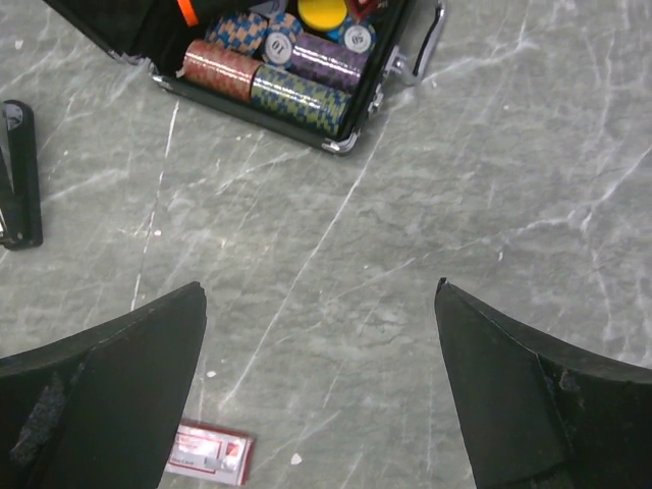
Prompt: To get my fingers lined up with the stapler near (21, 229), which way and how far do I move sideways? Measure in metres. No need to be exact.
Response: left 0.28m

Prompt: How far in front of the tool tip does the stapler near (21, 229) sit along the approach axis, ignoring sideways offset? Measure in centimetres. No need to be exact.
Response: 16cm

